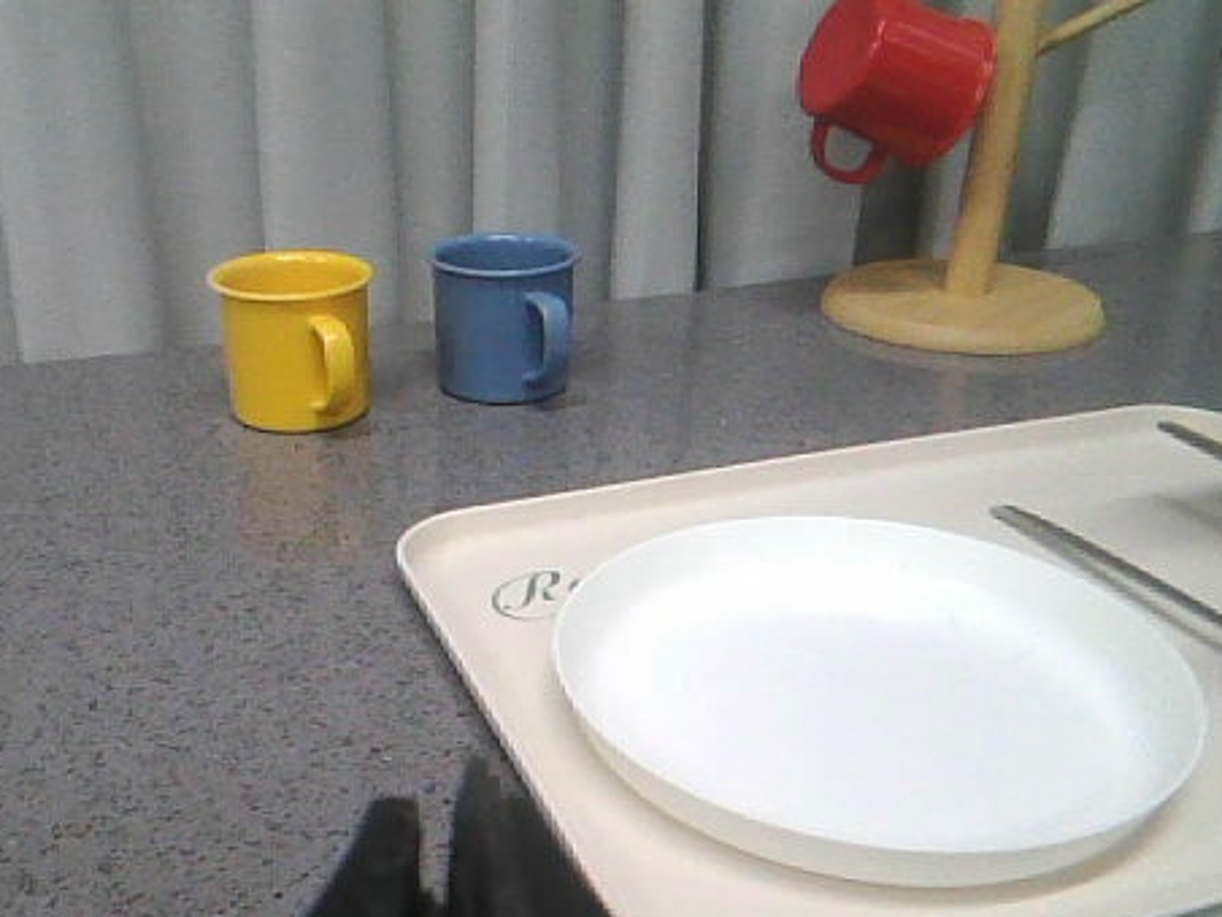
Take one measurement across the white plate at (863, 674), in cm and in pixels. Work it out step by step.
Physical size ≈ 17.8 cm
Edge pixels: (555, 636), (1197, 765)
Size in the image = √((1197 - 555)² + (765 - 636)²) = 655 px
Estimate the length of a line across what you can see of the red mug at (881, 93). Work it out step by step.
Physical size ≈ 9.3 cm
Edge pixels: (796, 93), (988, 93)
Size in the image = 988 - 796 = 192 px
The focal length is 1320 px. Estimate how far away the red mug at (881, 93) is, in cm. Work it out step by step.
Distance from the camera = focal length · physical size / size in the image = 1320 · 9.3 / 192 = 63.9 cm
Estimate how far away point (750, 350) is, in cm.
71.9
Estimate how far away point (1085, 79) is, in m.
0.834
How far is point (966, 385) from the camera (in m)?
0.665
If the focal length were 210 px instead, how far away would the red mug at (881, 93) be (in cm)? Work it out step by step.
Distance from the camera = focal length · physical size / size in the image = 210 · 9.3 / 192 = 10.2 cm
